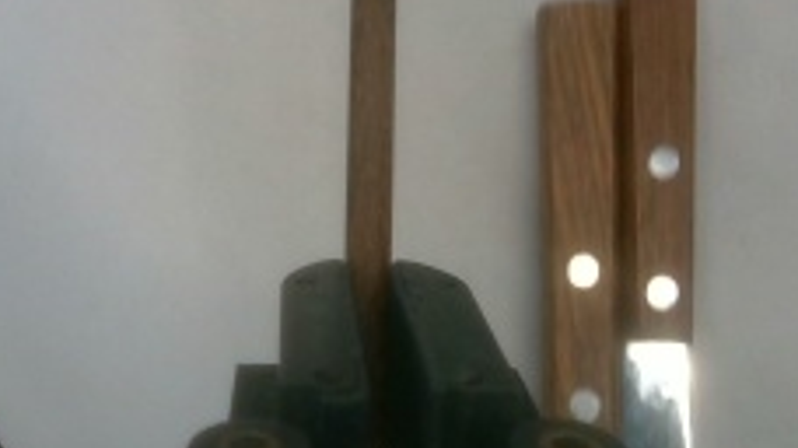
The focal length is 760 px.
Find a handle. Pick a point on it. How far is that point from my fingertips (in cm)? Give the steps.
Where the fingertips would meet: pixel (360, 314), depth: about 11.2 cm
Handle: pixel (575, 22), depth: about 16.2 cm
Ahead = object depth - fingertip depth = 16.2 - 11.2 = 5.0 cm
Right of the fingertips: about 5.0 cm
Down from the fingertips: about -5.9 cm
Total distance = sqrt(ahead^2 + right^2 + down^2) = sqrt(5.0^2 + 5.0^2 + (-5.9)^2) = 9.2 cm
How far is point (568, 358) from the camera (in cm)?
14.9
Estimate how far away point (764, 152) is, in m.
0.161
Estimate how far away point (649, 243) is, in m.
0.151
